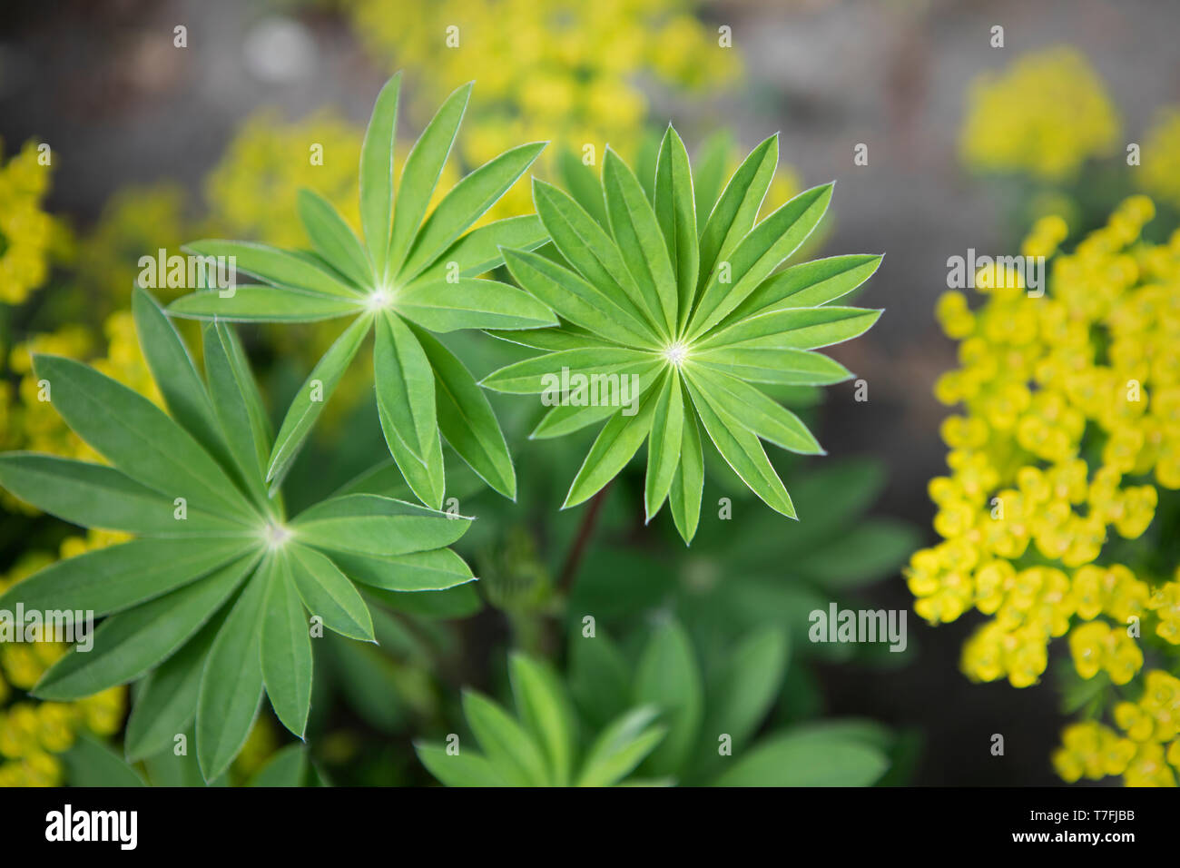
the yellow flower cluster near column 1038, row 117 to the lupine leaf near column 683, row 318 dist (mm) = 256
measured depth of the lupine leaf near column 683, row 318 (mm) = 245
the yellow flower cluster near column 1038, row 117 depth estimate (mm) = 425
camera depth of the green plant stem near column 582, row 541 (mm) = 301
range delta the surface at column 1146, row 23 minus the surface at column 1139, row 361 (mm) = 240
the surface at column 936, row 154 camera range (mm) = 515
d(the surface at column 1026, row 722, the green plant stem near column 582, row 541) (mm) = 222
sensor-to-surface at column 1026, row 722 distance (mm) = 418
